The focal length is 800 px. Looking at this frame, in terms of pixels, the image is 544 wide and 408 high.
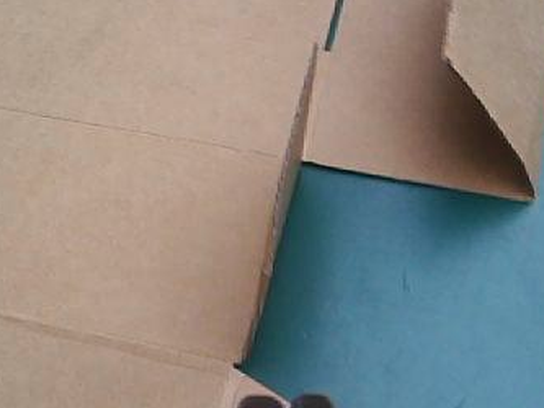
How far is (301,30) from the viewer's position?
1.326 feet

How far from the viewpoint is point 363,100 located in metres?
0.38

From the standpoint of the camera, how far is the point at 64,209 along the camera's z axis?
37.4cm

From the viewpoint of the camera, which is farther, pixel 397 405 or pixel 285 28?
pixel 285 28

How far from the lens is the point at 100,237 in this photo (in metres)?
0.36

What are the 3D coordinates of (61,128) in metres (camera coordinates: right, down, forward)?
(-0.102, -0.037, 0.394)

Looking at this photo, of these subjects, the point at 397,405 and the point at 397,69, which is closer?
the point at 397,405

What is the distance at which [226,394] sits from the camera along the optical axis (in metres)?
0.33

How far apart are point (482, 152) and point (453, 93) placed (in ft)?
0.11

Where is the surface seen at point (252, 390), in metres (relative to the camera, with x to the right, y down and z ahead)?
(-0.008, 0.077, 0.327)

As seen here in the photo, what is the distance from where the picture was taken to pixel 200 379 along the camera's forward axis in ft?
1.09

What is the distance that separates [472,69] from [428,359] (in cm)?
11.6

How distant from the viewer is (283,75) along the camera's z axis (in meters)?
0.39

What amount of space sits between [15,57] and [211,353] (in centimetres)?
19.0

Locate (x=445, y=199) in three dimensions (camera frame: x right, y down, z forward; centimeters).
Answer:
(7.6, -0.2, 35.5)

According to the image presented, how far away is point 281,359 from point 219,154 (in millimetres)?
103

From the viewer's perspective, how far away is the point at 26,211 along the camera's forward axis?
1.232 ft

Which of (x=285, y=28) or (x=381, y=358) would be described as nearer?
(x=381, y=358)

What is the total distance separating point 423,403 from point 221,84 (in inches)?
7.06

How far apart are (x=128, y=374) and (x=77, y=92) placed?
14.7 centimetres

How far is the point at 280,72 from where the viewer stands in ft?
1.29
